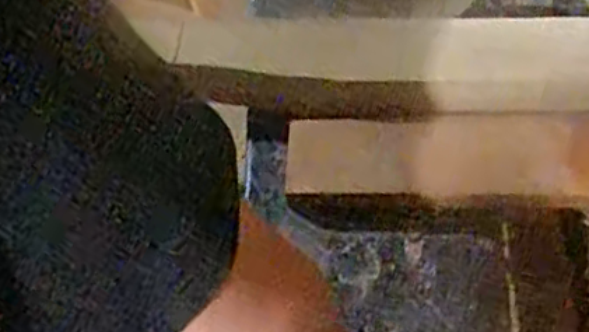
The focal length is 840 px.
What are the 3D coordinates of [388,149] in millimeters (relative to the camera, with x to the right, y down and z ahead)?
(53, -9, 466)

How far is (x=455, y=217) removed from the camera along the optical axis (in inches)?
17.81

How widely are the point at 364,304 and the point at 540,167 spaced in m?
0.123

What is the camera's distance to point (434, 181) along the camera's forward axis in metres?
0.456

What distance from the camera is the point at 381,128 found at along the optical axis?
0.477 m

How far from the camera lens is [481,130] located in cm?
46.7

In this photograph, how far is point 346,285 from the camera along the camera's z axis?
450 mm

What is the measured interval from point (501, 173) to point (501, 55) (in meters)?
0.075

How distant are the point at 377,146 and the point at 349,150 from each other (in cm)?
1.6

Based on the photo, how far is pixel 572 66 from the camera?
47.0cm

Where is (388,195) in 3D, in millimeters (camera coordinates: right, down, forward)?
(52, 16, 459)

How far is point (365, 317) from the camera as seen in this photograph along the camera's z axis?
0.442 meters

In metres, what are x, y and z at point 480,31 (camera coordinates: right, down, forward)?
(0.110, -0.080, 0.486)

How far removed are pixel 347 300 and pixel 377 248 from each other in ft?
0.109

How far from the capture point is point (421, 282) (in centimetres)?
44.6

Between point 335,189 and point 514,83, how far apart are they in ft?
0.398

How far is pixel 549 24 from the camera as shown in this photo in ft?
1.602

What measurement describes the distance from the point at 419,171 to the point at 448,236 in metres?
0.039
